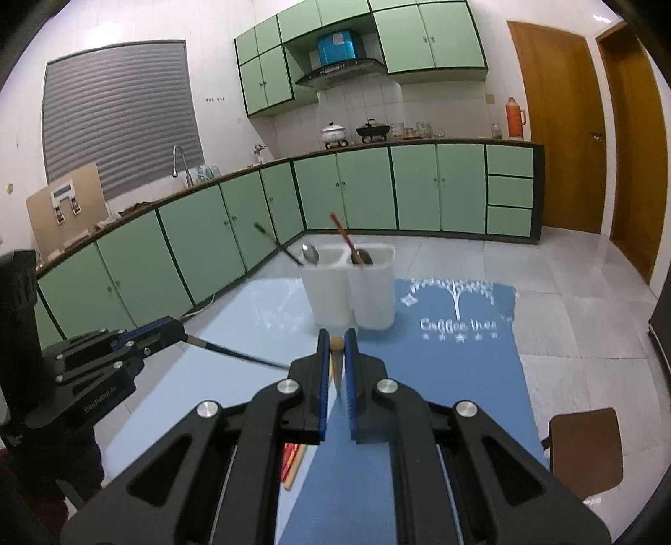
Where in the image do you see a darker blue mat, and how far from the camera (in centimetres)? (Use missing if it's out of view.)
[461, 377], 30 centimeters
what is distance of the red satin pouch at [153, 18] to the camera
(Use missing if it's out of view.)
missing
